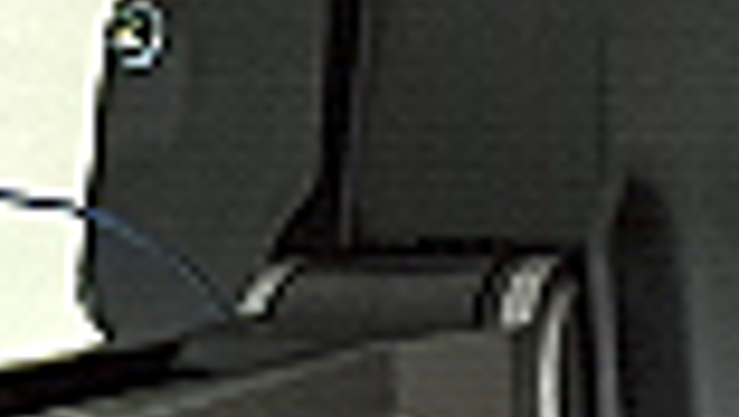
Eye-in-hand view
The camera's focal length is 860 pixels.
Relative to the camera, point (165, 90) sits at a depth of 65.2 cm.
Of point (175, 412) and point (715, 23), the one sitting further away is point (715, 23).
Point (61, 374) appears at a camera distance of 29.3 cm.
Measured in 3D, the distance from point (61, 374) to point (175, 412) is 7.4 cm.
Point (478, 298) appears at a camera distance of 40.1 cm.
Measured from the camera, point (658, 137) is 44.2 cm away.
